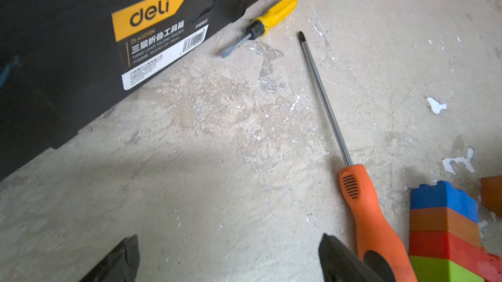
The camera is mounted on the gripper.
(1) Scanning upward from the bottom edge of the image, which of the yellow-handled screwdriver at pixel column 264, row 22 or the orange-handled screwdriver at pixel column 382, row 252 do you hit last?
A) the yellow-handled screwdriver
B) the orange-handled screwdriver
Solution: A
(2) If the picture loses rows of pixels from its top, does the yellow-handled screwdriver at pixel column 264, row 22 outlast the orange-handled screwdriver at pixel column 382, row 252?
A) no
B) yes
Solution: A
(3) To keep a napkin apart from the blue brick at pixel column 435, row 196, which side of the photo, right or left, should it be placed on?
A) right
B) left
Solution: B
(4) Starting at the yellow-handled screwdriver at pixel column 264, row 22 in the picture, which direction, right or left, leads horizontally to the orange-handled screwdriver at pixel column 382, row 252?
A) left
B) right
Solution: B
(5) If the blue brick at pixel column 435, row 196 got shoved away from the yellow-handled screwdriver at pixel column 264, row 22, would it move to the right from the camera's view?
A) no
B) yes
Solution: B
